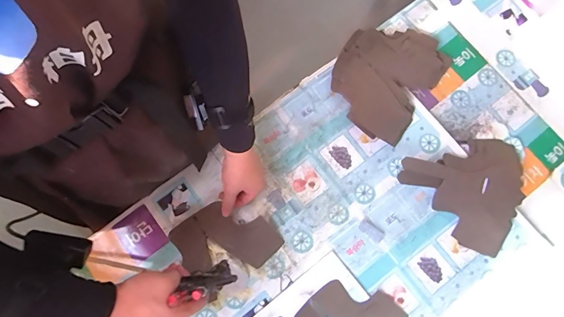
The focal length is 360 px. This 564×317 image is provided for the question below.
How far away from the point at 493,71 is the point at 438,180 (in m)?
0.294

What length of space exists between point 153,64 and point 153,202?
1.081ft

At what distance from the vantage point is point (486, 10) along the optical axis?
0.778m

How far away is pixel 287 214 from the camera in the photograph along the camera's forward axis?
2.178ft

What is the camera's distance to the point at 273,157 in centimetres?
67.1

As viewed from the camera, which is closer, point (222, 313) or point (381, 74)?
point (222, 313)

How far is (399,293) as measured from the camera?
0.643 m

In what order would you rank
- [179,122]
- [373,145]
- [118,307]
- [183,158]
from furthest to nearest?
[373,145] → [183,158] → [179,122] → [118,307]

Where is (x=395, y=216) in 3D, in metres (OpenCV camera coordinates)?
(0.212, 0.109, 0.669)

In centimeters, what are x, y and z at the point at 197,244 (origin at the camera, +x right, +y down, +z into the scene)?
(-15.0, 15.1, 63.2)

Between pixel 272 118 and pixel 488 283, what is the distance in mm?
504

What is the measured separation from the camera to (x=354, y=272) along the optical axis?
64.4 cm

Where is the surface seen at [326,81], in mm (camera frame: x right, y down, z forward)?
(89, -153, 709)

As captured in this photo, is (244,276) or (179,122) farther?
(244,276)

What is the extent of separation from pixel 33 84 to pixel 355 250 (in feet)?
1.833

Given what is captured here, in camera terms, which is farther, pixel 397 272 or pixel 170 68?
pixel 397 272

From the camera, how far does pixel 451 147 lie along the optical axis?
27.52 inches

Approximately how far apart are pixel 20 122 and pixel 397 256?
0.601 metres

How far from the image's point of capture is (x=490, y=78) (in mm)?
746

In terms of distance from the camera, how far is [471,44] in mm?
763

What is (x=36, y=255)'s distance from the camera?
0.404 metres

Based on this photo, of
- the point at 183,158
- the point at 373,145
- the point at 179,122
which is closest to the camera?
the point at 179,122

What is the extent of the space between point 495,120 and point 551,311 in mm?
367
